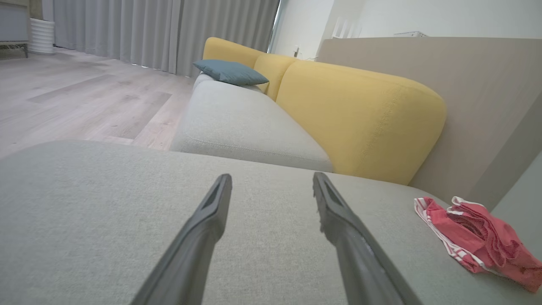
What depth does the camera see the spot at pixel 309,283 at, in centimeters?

23.8 centimeters

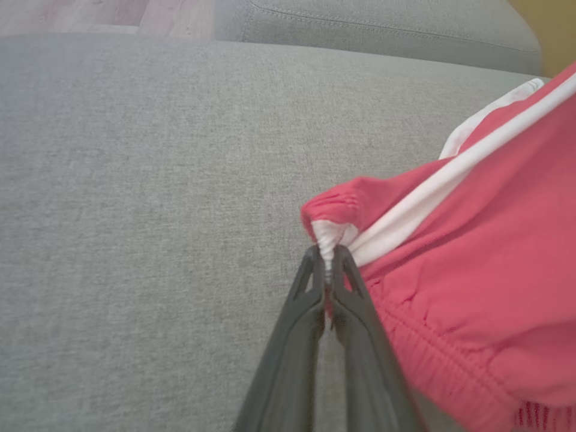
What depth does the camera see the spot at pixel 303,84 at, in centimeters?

22.4 centimeters

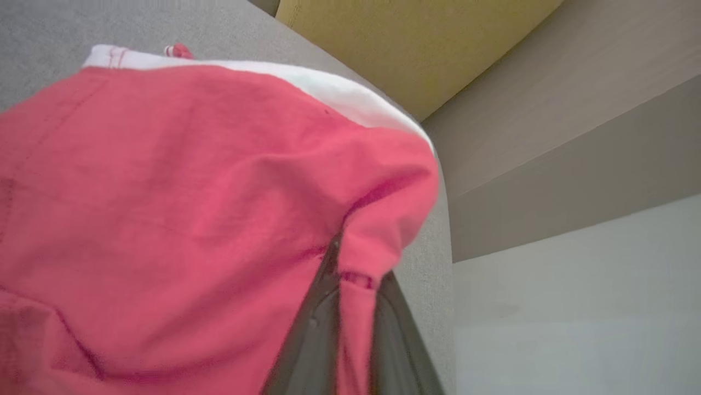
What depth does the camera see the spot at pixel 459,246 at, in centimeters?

56.7 centimeters

